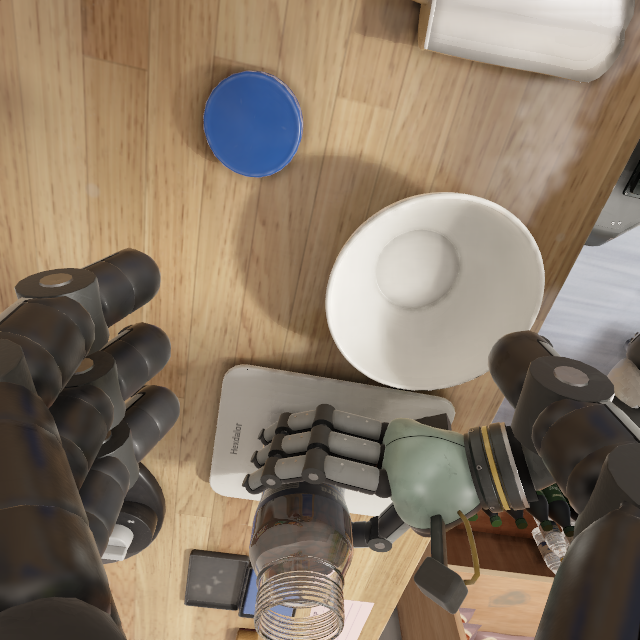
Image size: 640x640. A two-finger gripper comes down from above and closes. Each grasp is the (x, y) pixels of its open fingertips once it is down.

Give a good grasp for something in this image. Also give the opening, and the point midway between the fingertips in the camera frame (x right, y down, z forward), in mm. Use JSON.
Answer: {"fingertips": [[213, 66], [294, 176]], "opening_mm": 86, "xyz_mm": [-44, -135, 307]}

